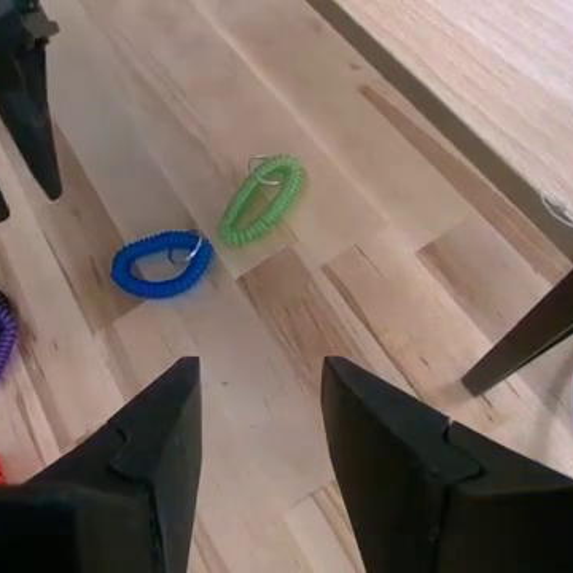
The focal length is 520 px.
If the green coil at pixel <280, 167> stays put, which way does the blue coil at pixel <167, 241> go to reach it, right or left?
Right
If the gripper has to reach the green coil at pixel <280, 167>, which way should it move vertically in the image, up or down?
Up
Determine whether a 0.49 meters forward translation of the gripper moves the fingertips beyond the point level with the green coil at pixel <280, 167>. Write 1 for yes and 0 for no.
1
